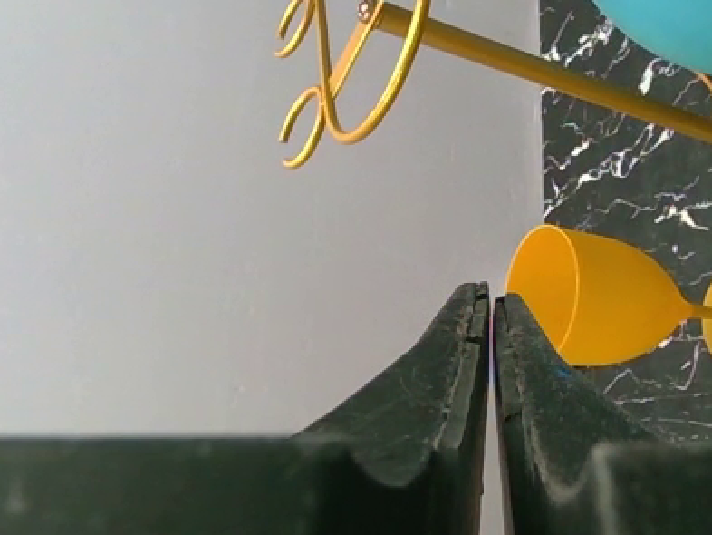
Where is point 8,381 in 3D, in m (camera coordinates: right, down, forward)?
(-0.245, 0.080, 0.624)

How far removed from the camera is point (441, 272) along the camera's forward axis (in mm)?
744

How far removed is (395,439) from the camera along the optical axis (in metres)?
0.081

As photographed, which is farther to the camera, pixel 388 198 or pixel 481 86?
pixel 481 86

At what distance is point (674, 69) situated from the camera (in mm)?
604

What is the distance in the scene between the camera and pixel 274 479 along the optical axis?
35 mm

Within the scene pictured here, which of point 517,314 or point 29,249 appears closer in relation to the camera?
point 517,314

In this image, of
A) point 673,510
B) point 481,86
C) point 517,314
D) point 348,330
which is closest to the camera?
point 673,510

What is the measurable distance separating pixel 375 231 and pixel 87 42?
0.950 feet

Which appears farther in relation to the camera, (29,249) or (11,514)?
(29,249)

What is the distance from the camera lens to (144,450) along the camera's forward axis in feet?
0.121

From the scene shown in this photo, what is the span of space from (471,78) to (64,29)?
0.378m

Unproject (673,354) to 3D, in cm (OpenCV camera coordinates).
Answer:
(24.2, 6.7, 57.2)

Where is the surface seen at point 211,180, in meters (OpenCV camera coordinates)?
(-0.119, -0.076, 0.698)

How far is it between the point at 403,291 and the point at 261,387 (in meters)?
0.151

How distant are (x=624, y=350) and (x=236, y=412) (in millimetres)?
337

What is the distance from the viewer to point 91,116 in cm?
68.0

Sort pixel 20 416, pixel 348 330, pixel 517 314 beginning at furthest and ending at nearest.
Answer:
pixel 348 330 > pixel 20 416 > pixel 517 314

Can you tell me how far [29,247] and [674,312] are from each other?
0.479 metres

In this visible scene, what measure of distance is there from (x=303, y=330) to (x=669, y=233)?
1.042 feet

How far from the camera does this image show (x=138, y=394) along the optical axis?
64.7cm

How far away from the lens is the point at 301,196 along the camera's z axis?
71.9 cm

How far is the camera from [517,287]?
49.6 cm
